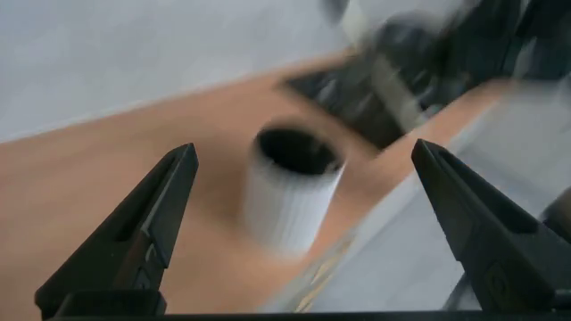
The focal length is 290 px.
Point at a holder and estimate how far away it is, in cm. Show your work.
Position in the image: (287, 205)
Edges: (247, 171), (328, 205)
Apparent size = √((328 − 247)² + (205 − 171)²) = 88 px
Actual size ≈ 13.4 cm
Distance = focal length × actual size / apparent size = 290 × 13.4 / 88 = 44.2 cm
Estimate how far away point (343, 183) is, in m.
0.713
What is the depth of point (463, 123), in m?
0.983
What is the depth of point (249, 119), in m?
0.849
